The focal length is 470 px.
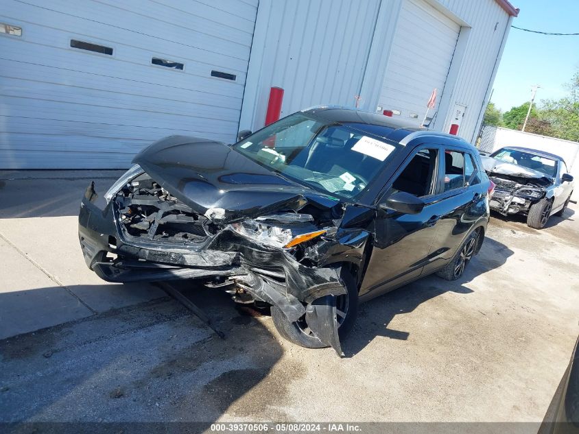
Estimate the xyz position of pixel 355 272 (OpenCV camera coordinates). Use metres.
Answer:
(0.51, 0.43, 3.68)

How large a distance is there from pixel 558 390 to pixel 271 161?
2790 mm

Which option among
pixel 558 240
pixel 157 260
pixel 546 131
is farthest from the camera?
pixel 546 131

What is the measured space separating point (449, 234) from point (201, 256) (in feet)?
9.56

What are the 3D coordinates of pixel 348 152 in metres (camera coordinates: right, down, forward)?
(0.53, -0.58, 4.22)

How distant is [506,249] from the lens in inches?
330

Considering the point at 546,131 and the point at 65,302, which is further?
the point at 546,131

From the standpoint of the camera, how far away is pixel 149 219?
3.64 m

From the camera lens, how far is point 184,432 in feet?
8.28

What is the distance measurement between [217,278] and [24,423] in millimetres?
1394

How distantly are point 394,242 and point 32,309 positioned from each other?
2830 mm

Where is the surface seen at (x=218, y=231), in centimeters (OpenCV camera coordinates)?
(-51, 10, 337)

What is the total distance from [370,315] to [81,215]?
2.72 metres

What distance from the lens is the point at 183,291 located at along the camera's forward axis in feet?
13.3

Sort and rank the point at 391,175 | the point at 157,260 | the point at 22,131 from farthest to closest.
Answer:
the point at 22,131
the point at 391,175
the point at 157,260

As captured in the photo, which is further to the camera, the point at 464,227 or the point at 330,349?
the point at 464,227

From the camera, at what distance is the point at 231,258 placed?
10.5 ft

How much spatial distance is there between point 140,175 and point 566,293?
5.94m

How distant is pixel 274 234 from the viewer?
3205 millimetres

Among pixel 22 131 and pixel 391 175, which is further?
pixel 22 131

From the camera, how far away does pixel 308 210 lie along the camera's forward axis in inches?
136

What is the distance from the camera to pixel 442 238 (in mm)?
4849

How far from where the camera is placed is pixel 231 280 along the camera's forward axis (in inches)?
131
